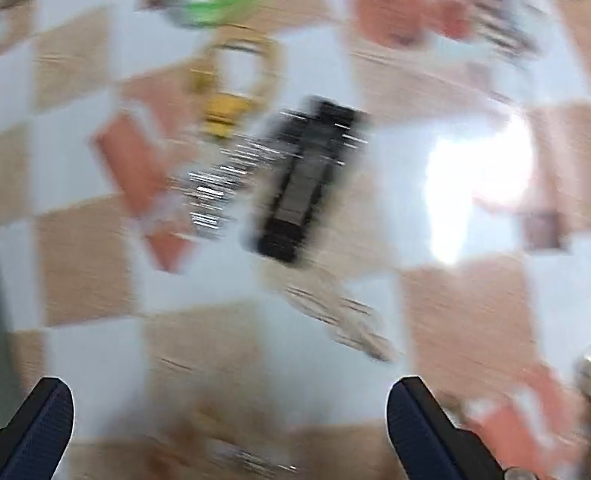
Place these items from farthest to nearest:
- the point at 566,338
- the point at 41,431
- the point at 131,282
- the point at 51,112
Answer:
the point at 51,112
the point at 131,282
the point at 566,338
the point at 41,431

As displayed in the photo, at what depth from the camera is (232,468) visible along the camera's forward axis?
0.687 feet

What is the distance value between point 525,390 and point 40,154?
0.293 m

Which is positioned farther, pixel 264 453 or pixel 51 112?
pixel 51 112

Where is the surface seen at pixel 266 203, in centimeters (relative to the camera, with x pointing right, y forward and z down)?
(-1.4, 22.2, -1.8)

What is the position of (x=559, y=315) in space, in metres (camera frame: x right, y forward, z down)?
(0.128, 0.197, 0.034)

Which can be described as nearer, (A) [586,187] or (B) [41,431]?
(B) [41,431]

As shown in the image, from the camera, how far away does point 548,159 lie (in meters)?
0.206

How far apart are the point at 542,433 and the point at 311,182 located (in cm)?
16.6

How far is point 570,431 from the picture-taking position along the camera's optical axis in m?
0.188

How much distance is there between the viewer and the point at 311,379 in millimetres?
211

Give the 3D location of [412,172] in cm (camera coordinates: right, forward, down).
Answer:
(5.6, 21.5, -3.2)

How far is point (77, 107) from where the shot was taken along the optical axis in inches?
9.72

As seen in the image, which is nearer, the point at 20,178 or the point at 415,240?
the point at 415,240

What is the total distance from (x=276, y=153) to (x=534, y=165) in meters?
0.129

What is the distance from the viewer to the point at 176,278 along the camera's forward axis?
226mm

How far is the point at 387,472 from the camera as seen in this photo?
199mm

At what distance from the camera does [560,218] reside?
0.662ft

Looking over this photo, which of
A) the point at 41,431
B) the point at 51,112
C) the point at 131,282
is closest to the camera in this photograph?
the point at 41,431

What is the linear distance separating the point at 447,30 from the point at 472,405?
0.612 ft

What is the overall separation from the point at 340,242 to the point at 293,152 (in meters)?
0.048

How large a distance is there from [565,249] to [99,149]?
249 millimetres

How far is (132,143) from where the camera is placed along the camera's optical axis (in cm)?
23.8
